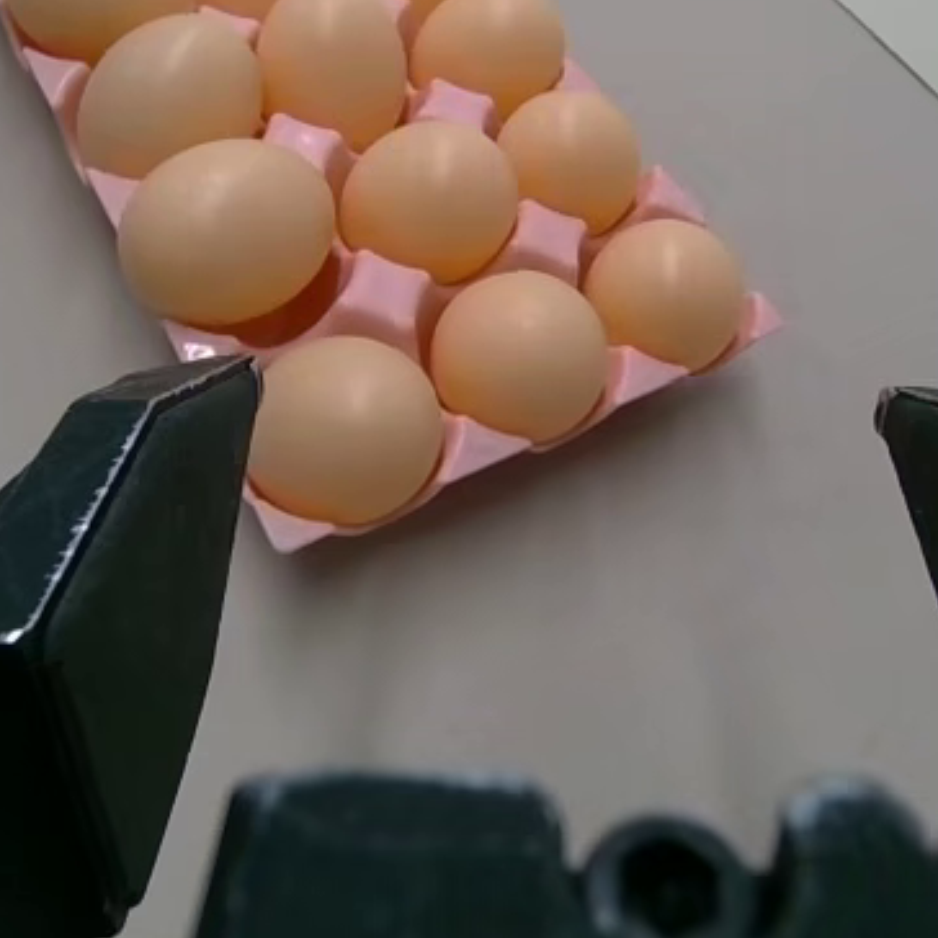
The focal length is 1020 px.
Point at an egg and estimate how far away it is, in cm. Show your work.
Position in the image: (349, 423)
Endpoints: (330, 520), (367, 338)
Size in the image = sqrt((367 - 330)^2 + (520 - 338)^2) = 186 px
Physical size: about 3.7 cm
Depth = focal length * physical size / size in the image = 1020 * 3.7 / 186 = 20.3 cm
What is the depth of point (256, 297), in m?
0.215
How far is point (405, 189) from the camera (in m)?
0.236
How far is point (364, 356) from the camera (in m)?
0.204
